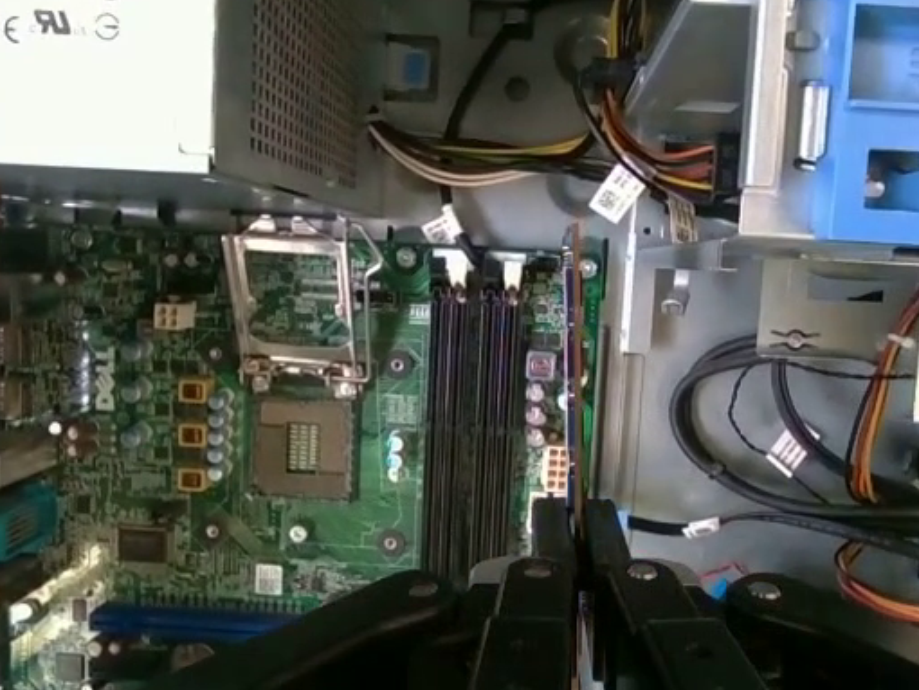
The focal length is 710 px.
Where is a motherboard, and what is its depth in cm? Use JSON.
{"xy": [218, 498], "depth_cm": 29.4}
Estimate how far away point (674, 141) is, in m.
0.260
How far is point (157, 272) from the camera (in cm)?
28.6
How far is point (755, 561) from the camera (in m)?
0.302
